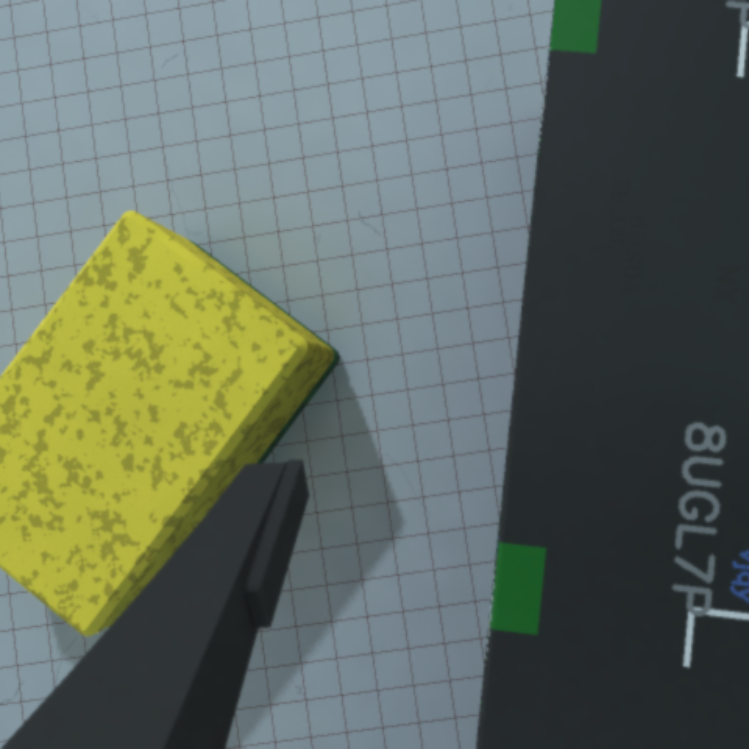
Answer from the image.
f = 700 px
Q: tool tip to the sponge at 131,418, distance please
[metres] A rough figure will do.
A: about 0.11 metres
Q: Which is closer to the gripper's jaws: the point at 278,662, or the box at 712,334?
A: the box at 712,334
